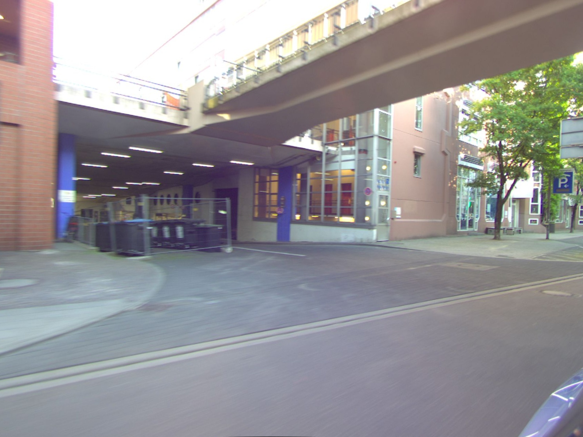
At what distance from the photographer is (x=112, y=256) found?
1114 centimetres

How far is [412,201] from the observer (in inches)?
799

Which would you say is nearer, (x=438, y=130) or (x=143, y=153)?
(x=143, y=153)

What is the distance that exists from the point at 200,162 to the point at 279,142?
8.50 meters

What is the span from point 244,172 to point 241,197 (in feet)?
5.75

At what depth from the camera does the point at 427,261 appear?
11749 millimetres

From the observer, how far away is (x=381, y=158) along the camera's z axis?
21534mm

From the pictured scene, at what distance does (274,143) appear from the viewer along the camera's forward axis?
17256 millimetres

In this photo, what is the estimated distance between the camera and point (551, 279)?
8829 mm

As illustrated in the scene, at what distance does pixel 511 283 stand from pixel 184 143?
13.4 metres

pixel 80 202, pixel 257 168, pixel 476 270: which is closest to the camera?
pixel 476 270

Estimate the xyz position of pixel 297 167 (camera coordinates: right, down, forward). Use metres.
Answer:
(0.37, -3.20, 23.65)

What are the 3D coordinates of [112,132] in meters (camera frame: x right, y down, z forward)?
(-7.38, -3.39, 14.48)

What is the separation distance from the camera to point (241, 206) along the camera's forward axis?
26198mm

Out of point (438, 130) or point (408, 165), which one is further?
point (438, 130)

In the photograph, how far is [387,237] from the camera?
18.7m

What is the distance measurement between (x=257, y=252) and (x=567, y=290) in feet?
29.8

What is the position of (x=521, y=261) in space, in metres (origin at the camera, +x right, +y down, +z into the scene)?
(7.49, 1.34, 12.21)

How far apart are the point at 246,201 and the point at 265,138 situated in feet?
33.0

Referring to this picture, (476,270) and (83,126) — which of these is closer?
(476,270)

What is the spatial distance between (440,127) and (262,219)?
12.4m

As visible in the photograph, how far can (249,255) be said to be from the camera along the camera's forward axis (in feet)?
40.1

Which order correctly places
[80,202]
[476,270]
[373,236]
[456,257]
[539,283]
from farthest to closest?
1. [80,202]
2. [373,236]
3. [456,257]
4. [476,270]
5. [539,283]
